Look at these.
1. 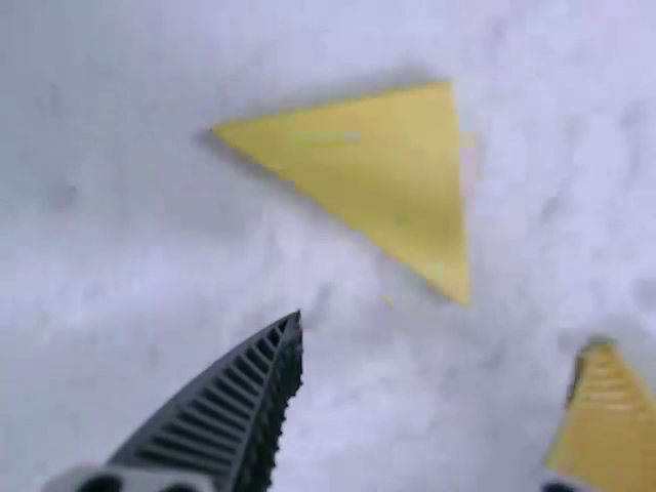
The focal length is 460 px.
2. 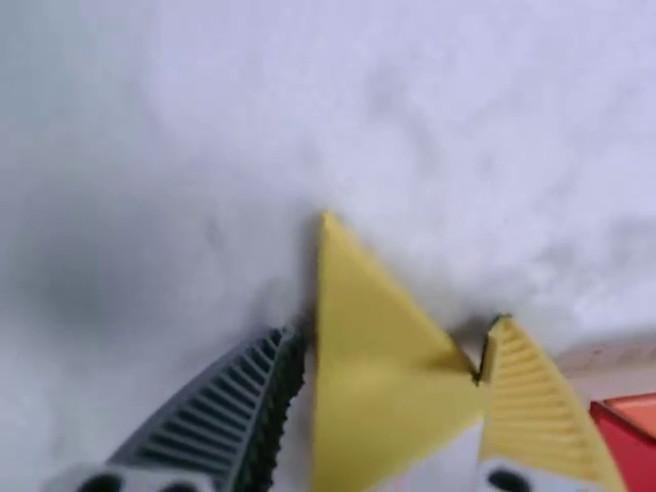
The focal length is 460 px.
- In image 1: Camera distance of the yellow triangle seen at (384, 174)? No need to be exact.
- It's 14 cm away.
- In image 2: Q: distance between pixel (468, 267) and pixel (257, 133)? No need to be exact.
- Looks like 7 cm.
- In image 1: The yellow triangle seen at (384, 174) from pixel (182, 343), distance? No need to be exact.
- Estimated: 9 cm.
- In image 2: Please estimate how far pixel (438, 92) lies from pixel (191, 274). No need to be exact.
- ~8 cm
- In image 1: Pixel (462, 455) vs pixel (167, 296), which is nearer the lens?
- Pixel (167, 296) is closest.
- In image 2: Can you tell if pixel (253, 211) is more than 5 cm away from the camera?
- Yes
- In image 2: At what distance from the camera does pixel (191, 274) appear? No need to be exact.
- About 13 cm from the camera.
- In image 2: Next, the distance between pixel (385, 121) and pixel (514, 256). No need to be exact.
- 5 cm
